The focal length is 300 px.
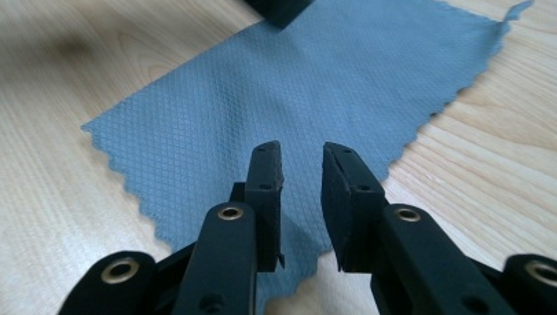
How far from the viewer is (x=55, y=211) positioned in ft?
0.430

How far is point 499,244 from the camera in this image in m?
0.124

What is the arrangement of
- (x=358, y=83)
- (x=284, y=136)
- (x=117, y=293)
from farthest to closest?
(x=358, y=83)
(x=284, y=136)
(x=117, y=293)

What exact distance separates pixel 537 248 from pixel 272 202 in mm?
122

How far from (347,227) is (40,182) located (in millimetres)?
144

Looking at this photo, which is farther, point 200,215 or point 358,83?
point 358,83

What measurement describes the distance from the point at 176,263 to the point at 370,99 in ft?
0.442

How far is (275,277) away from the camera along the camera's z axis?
4.52 inches

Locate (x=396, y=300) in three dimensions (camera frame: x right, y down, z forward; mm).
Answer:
(25, 31, 64)

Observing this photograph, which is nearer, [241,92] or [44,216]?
[44,216]

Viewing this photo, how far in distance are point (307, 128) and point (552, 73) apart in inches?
6.32

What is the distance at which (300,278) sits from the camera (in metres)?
0.116

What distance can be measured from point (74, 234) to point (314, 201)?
0.338 feet

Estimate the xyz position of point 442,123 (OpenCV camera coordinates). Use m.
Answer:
(0.088, -0.019, 0.160)

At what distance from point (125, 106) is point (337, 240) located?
13.7 centimetres

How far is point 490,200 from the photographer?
135 mm

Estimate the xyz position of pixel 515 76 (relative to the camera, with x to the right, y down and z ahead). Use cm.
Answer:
(14.4, -4.9, 18.1)

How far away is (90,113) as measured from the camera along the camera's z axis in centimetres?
16.3

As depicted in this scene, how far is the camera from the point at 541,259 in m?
0.058

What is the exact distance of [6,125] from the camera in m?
0.158

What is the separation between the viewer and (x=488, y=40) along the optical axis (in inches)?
7.83

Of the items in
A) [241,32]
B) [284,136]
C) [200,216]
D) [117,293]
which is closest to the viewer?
[117,293]

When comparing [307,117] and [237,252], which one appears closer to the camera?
[237,252]
